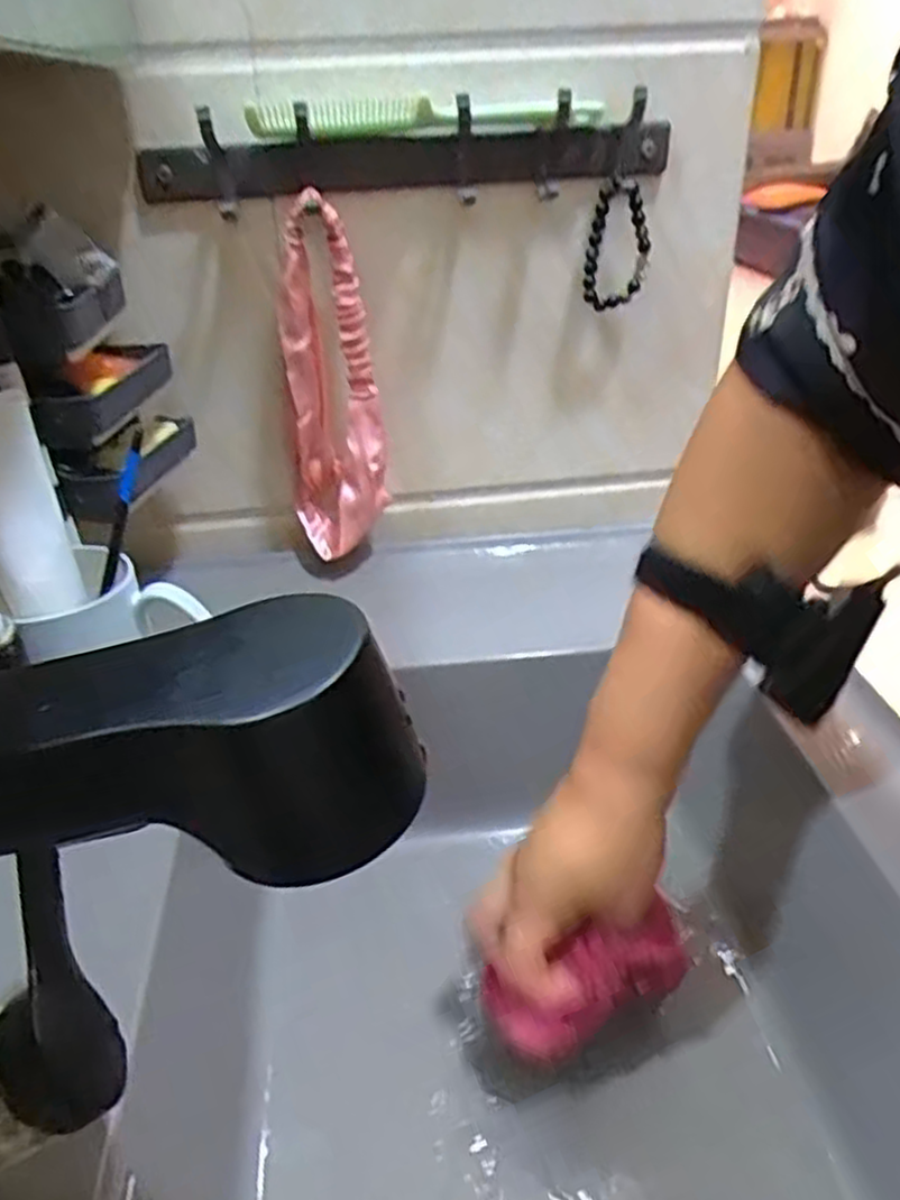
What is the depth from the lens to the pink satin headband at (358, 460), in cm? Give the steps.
Edges: (309, 187), (344, 558)
True span across the line of sight ≈ 25.6 cm
Span in the image = √((344 - 309)² + (558 - 187)²) = 373 px
Focal length ≈ 840 px
Distance from the camera = focal length · true span / span in the image = 840 · 25.6 / 373 = 57.7 cm
